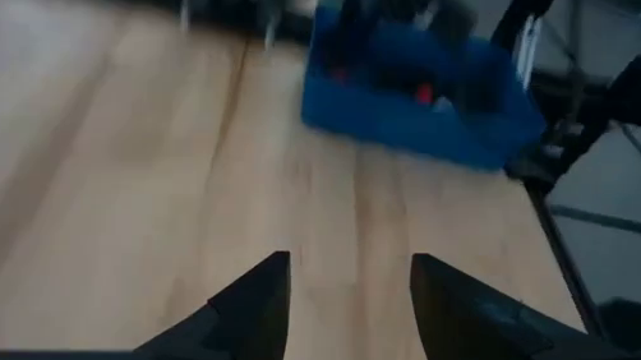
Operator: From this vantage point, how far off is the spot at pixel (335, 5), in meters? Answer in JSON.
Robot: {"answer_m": 0.522}
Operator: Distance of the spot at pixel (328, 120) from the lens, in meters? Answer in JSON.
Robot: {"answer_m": 0.431}
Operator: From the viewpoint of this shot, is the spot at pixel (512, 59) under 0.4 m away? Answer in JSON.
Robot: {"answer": false}
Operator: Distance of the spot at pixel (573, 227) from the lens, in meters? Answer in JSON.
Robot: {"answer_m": 1.805}
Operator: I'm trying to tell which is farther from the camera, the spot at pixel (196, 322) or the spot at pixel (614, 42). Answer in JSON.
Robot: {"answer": "spot at pixel (614, 42)"}
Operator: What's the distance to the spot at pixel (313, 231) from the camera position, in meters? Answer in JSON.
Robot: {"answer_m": 0.345}
